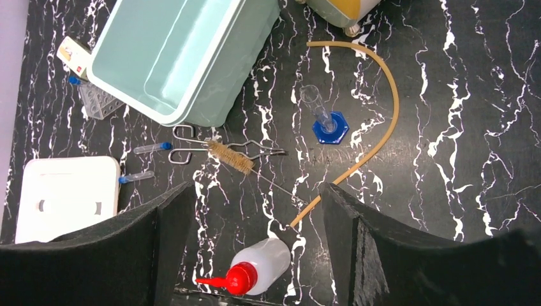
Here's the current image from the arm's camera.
If this photo were rotated 180 degrees, which would then sit nearer the top edge, the tan rubber tubing at (312, 44) or the red cap at (239, 280)?
Answer: the red cap
Under the rule 'ignore the tan rubber tubing at (312, 44) unless it is the farther of it and the red cap at (239, 280) from the lens', is the tan rubber tubing at (312, 44) ignored?
Answer: no
In top-left-origin pixel coordinates, would checking whether the y of the red cap at (239, 280) is below the y of the tan rubber tubing at (312, 44) numerically return true?
Answer: no
